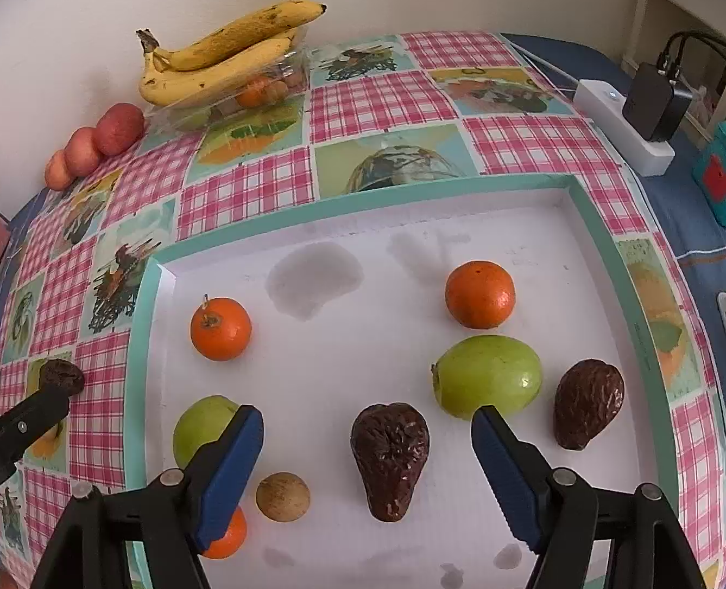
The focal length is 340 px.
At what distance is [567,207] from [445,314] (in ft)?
0.376

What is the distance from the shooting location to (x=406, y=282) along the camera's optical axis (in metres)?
0.189

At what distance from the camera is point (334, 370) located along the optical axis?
17.3cm

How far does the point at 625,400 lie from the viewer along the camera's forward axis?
0.137 metres

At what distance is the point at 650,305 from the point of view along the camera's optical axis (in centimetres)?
15.8

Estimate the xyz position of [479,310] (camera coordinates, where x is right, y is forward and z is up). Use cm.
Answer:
(5.4, 15.0, -0.7)

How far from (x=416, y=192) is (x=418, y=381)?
10.6 centimetres

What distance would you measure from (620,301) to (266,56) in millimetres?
358

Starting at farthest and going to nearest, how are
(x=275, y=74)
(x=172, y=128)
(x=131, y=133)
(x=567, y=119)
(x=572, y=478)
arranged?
(x=131, y=133)
(x=172, y=128)
(x=275, y=74)
(x=567, y=119)
(x=572, y=478)

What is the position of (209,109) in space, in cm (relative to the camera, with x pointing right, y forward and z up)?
(-16.0, 28.5, 19.8)

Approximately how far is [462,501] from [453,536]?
0.062ft

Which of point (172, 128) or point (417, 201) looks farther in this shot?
point (172, 128)

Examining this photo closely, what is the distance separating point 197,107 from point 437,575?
422 millimetres

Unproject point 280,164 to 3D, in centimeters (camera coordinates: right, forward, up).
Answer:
(-6.5, 24.7, 10.5)

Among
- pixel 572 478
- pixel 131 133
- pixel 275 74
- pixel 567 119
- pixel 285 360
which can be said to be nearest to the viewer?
pixel 572 478

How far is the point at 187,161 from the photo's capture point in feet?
0.922

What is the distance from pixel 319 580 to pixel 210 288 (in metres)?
0.192

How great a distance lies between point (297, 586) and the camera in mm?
123

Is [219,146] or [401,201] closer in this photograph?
[401,201]

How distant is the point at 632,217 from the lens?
18.5 cm

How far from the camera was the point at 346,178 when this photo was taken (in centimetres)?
23.1

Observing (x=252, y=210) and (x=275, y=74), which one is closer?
(x=252, y=210)

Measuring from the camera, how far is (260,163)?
0.251 metres
